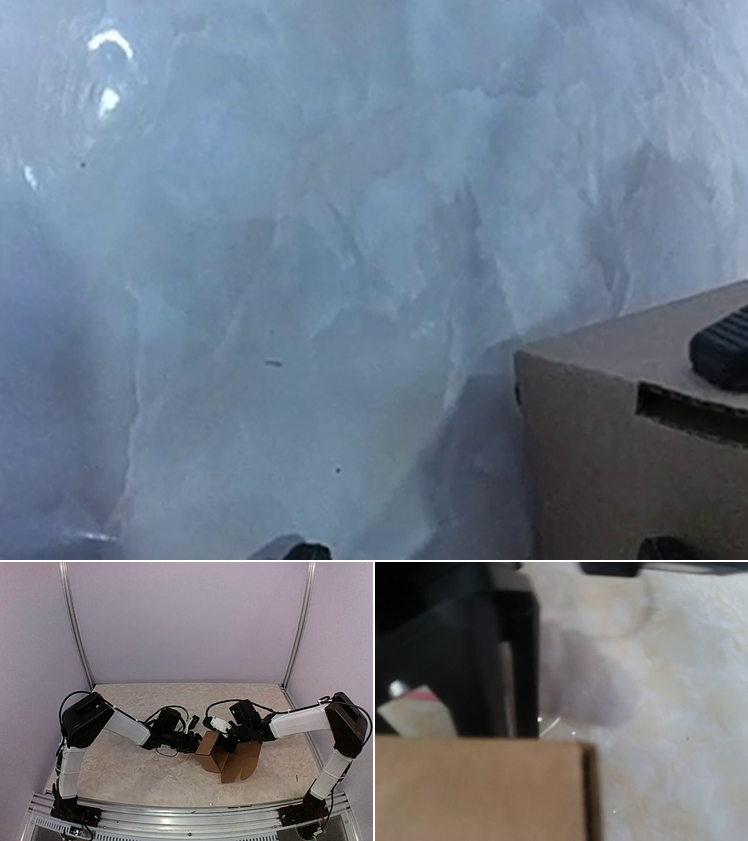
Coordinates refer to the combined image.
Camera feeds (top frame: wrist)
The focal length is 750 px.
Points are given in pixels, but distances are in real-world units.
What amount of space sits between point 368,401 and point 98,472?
0.046 metres

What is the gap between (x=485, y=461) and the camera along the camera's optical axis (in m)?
0.134

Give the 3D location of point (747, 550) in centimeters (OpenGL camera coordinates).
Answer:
(4.4, -3.4, -7.8)

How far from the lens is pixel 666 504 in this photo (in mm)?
95

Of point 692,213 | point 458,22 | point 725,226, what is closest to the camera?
point 458,22

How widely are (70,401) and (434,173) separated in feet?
0.253

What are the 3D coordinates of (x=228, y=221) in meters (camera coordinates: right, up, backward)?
(-0.020, 0.008, -0.102)

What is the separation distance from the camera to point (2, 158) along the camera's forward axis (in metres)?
0.081

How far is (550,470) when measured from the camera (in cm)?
13.1

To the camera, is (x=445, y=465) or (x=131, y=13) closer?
(x=131, y=13)

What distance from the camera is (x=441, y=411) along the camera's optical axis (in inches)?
5.02

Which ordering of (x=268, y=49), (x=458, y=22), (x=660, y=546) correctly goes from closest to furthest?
1. (x=660, y=546)
2. (x=268, y=49)
3. (x=458, y=22)

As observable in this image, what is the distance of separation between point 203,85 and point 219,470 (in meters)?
0.053

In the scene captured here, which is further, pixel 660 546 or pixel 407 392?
pixel 407 392

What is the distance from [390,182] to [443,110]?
2.2 centimetres

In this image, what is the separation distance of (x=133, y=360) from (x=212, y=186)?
0.027 meters

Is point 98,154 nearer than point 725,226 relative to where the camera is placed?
Yes

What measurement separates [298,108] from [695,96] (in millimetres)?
177

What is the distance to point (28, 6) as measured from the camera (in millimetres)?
83

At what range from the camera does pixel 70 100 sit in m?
0.087

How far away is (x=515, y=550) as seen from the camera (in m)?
0.136

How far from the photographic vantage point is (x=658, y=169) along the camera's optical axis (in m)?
0.203

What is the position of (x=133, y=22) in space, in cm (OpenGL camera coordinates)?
(-3.4, 3.4, -9.4)
